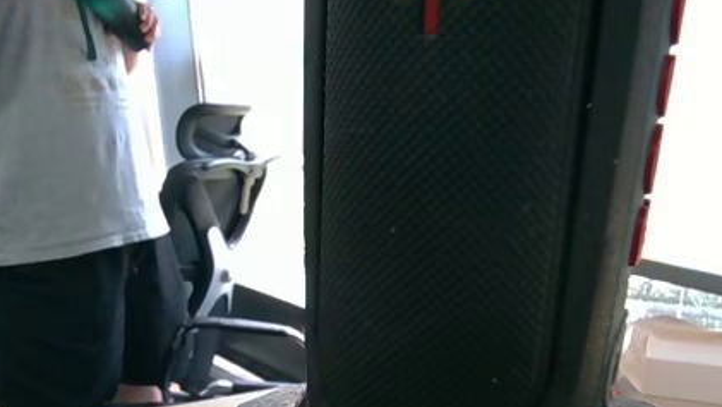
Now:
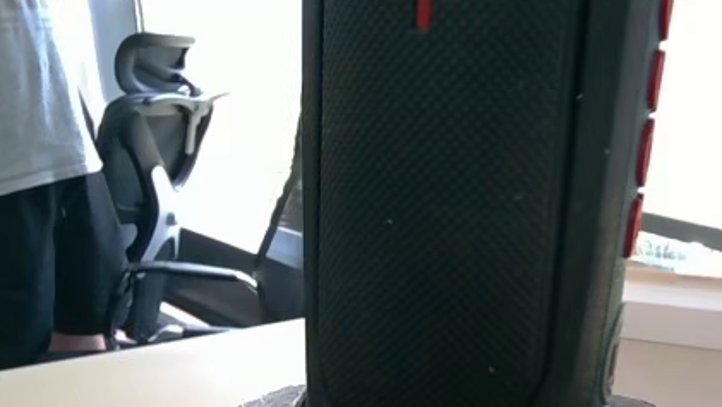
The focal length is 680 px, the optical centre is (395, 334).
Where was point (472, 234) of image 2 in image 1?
moved
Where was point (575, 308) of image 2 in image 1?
on the gripper
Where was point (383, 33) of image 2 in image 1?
on the gripper
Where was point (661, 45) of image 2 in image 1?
on the gripper
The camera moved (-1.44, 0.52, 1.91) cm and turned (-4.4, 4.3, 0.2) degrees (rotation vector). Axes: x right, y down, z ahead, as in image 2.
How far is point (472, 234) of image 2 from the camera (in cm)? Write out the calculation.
In image 1: it moved, so can't triangulate
Depth ≈ 6.0 cm
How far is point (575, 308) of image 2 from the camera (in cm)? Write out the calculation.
In image 1: it moves with the camera, so can't triangulate
Depth ≈ 6.3 cm
